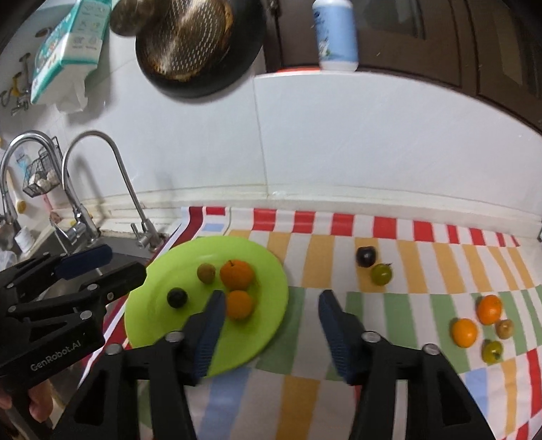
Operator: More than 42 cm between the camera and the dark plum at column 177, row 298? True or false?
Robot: False
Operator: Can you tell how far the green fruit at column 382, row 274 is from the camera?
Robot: 24.1 cm
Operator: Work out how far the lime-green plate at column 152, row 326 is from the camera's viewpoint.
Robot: 22.0 cm
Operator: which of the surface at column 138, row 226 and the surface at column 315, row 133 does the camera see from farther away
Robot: The surface at column 138, row 226
